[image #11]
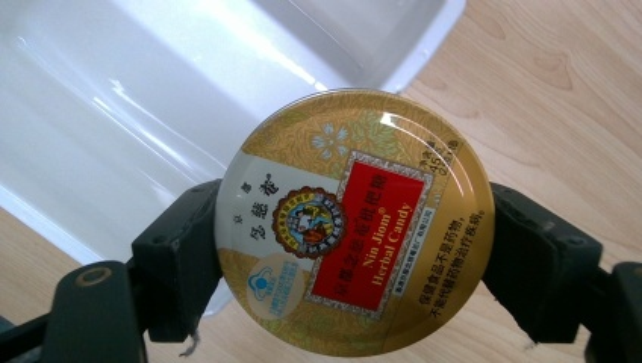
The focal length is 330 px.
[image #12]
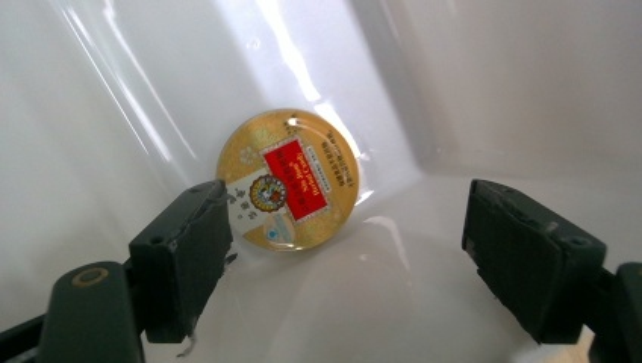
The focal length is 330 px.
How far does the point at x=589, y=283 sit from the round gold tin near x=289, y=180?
roughly 13.0 centimetres

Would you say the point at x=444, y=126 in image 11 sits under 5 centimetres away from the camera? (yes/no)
no

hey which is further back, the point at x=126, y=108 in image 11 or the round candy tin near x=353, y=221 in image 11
the point at x=126, y=108 in image 11

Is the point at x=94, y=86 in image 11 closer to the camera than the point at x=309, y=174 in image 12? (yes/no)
no

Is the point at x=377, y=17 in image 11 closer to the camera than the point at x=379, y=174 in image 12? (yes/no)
no

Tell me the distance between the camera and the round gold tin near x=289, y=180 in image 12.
roughly 17.3 centimetres

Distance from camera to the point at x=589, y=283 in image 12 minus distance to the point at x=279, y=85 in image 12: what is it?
roughly -11.2 centimetres

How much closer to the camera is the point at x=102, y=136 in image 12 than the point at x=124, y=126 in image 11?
7.7 centimetres

